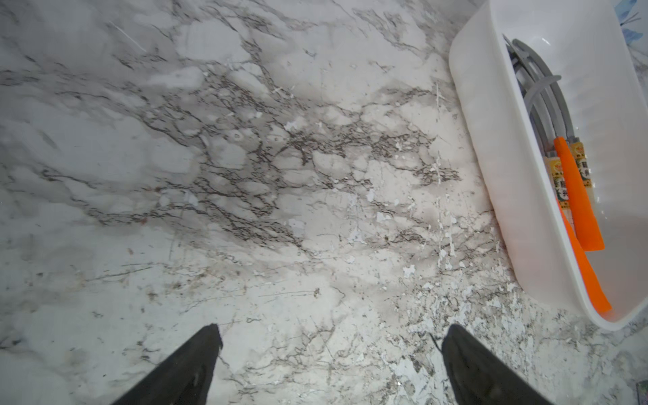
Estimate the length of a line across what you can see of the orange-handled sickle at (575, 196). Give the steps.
True size ~ 14.3 cm
Opposite edges: (556, 137), (594, 250)
Size in pixels = sqrt((594 - 556)**2 + (250 - 137)**2) = 119 px
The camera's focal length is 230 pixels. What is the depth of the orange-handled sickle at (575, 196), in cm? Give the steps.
Distance = focal length * true size / size in pixels = 230 * 14.3 / 119 = 27.6 cm
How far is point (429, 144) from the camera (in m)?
0.27
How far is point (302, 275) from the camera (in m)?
0.20
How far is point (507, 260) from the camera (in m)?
0.28
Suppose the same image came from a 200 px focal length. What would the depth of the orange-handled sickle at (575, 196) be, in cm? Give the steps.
Distance = focal length * true size / size in pixels = 200 * 14.3 / 119 = 24.0 cm
